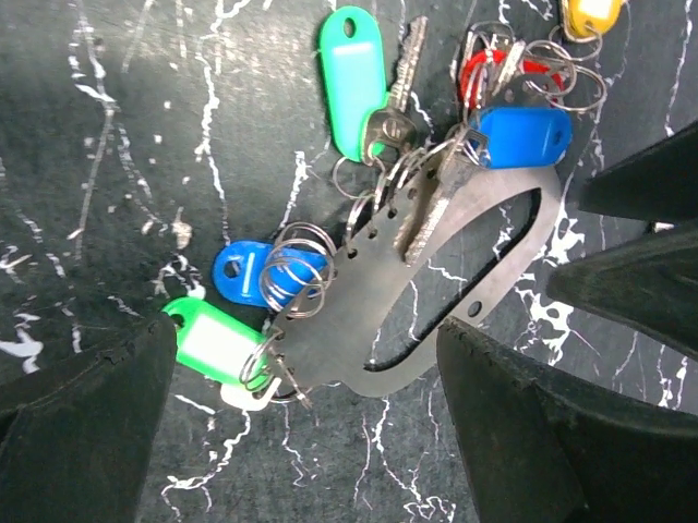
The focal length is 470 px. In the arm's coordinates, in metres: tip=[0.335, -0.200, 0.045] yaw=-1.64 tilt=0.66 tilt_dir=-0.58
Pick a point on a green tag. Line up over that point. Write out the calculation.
Green tag: pixel (353, 76)
Spot straight below the gripper: (287, 301)
Error right in the picture ≈ 0.025 m
Error up in the picture ≈ 0.074 m
Picture right, in the arm's axes = (cos(yaw), sin(yaw)) = (cos(-1.64), sin(-1.64)) = (-0.069, -0.998)
Picture up, in the arm's axes = (-sin(yaw), cos(yaw)) = (0.998, -0.069)
Move = error right × picture right + error up × picture up = 0.025 × (-0.069, -0.998) + 0.074 × (0.998, -0.069) = (0.072, -0.030) m
Goal = tip + move = (0.335, -0.200) + (0.072, -0.030) = (0.407, -0.230) m
Distance to move = √(0.072² + (-0.030)²) = 0.078 m
Lined up before the move (within 0.02 m)? 0.078 ≥ 0.02, so no
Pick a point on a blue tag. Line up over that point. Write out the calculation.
Blue tag: pixel (518, 135)
Spot straight below the gripper: (287, 301)
Error right in the picture ≈ 0.088 m
Error up in the picture ≈ 0.055 m
Picture right, in the arm's axes = (cos(yaw), sin(yaw)) = (cos(-1.64), sin(-1.64)) = (-0.069, -0.998)
Picture up, in the arm's axes = (-sin(yaw), cos(yaw)) = (0.998, -0.069)
Move = error right × picture right + error up × picture up = 0.088 × (-0.069, -0.998) + 0.055 × (0.998, -0.069) = (0.049, -0.092) m
Goal = tip + move = (0.335, -0.200) + (0.049, -0.092) = (0.384, -0.292) m
Distance to move = √(0.049² + (-0.092)²) = 0.104 m
Lined up before the move (within 0.02 m)? 0.104 ≥ 0.02, so no
